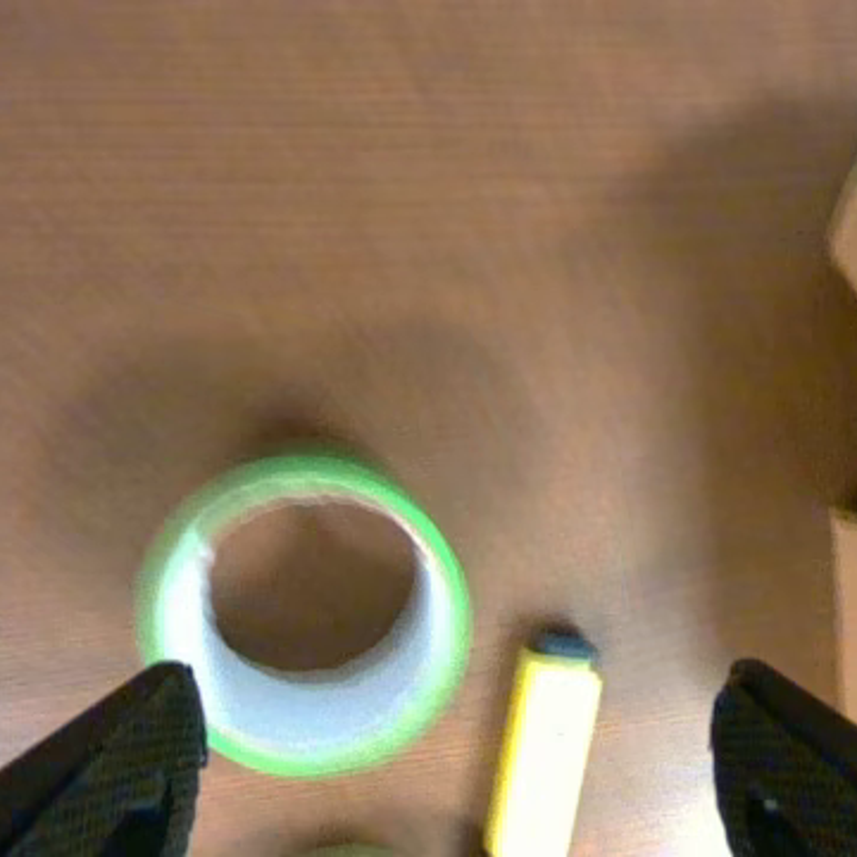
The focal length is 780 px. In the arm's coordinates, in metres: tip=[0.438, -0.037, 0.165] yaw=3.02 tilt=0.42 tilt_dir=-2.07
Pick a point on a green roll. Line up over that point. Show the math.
Green roll: at (296, 724)
Spot straight below the gripper: (394, 515)
Offset right in the image ≈ -0.029 m
Offset up in the image ≈ -0.066 m
Image right, in the arm's axes = (cos(yaw), sin(yaw)) = (cos(3.02), sin(3.02)) = (-0.993, 0.121)
Image up, in the arm's axes = (-sin(yaw), cos(yaw)) = (-0.121, -0.993)
Move = offset right × image right + offset up × image up = -0.029 × (-0.993, 0.121) + (-0.066) × (-0.121, -0.993) = (0.037, 0.062) m
Target = tip + move = (0.438, -0.037) + (0.037, 0.062) = (0.475, 0.025) m
Distance to move = √(0.037² + 0.062²) = 0.072 m
Lined up already (within 0.02 m)? 0.072 ≥ 0.02, so no
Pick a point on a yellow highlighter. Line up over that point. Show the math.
Yellow highlighter: at (555, 698)
Spot straight below the gripper: (394, 515)
Offset right in the image ≈ 0.058 m
Offset up in the image ≈ -0.072 m
Image right, in the arm's axes = (cos(yaw), sin(yaw)) = (cos(3.02), sin(3.02)) = (-0.993, 0.121)
Image up, in the arm's axes = (-sin(yaw), cos(yaw)) = (-0.121, -0.993)
Move = offset right × image right + offset up × image up = 0.058 × (-0.993, 0.121) + (-0.072) × (-0.121, -0.993) = (-0.049, 0.079) m
Target = tip + move = (0.438, -0.037) + (-0.049, 0.079) = (0.389, 0.042) m
Distance to move = √((-0.049)² + 0.079²) = 0.093 m
Lined up already (within 0.02 m)? 0.093 ≥ 0.02, so no
